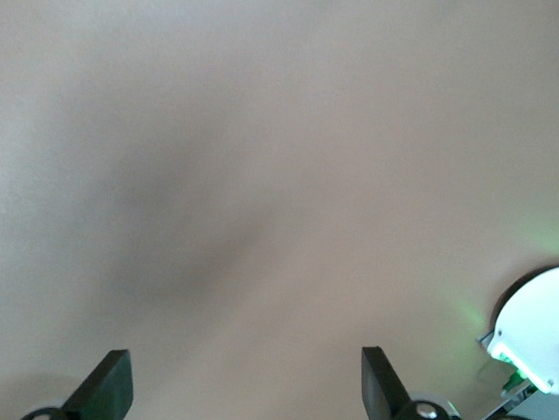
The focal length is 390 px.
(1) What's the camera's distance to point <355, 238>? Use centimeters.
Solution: 41.4
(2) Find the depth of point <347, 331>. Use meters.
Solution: 0.479
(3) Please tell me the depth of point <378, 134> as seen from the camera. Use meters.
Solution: 0.360
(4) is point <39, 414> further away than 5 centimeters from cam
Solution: yes
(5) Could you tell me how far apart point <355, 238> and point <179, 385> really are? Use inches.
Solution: 10.6
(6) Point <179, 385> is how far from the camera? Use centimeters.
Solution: 45.7
